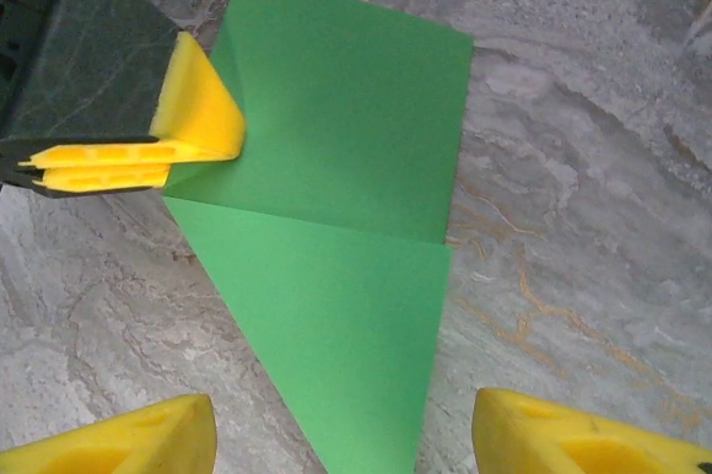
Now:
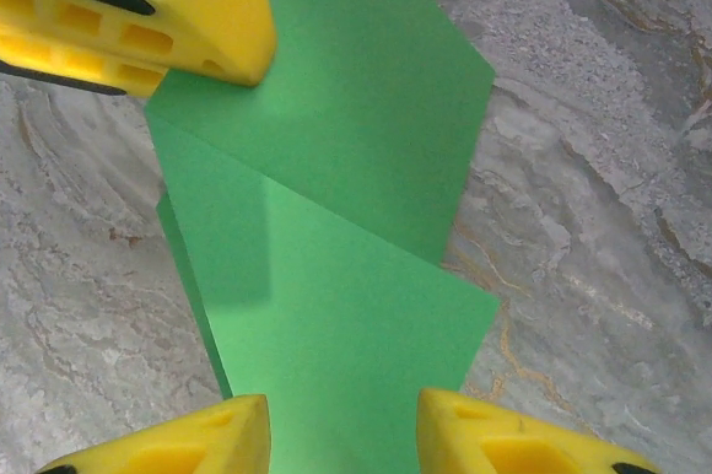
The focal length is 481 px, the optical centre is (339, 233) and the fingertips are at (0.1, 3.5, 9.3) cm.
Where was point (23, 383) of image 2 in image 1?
[130, 386]
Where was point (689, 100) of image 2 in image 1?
[689, 7]
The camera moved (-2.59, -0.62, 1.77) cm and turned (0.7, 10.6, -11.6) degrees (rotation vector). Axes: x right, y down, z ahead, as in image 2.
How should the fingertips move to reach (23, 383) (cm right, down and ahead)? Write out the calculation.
Match in image 1: (130, 386)
Lens distortion: small
Without the rotation = (130, 386) rotated by (-0.7, -10.6, 11.6) degrees = (-19, 350)
Parallax in x = -19 - 23 = -42 px
Pixels from centre = -19 - 339 = -358 px
Depth = (focal length * move right - pixels from centre * move ahead) / parallax = (481 * (-2.59) - (-358) * 1.77) / (-42) = (-1245.79 - (-633.66)) / (-42) = -612.13 / (-42) = 14.6 cm
Right of the camera = (x - centre x) * depth / focal length = (23 - 339) * 14.6 / 481 = -9.6 cm
Down from the camera = (y - centre y) * depth / focal length = (383 - 233) * 14.6 / 481 = 4.6 cm
From the fingertips = (right, down, depth) - fingertips = (-9.6, 4.6, 14.6) - (0.1, 3.5, 9.3) = (-9.7, 1.1, 5.3) cm
Between the fingers? no
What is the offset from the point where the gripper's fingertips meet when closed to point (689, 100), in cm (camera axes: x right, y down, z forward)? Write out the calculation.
Match in image 1: (689, 7)
Lens distortion: small
Without the rotation = (689, 7) rotated by (-0.7, -10.6, 11.6) degrees = (599, 96)
Parallax in x = 599 - 689 = -90 px
Pixels from centre = 599 - 339 = 260 px
Depth = (focal length * move right - pixels from centre * move ahead) / parallax = (481 * (-2.59) - 260 * 1.77) / (-90) = (-1245.79 - 460.2) / (-90) = -1705.99 / (-90) = 19.0 cm
Right of the camera: about 14.0 cm
Down from the camera: about -5.4 cm
From the fingertips = (right, down, depth) - fingertips = (14.0, -5.4, 19.0) - (0.1, 3.5, 9.3) = (13.9, -8.9, 9.7) cm
Between the fingers? no
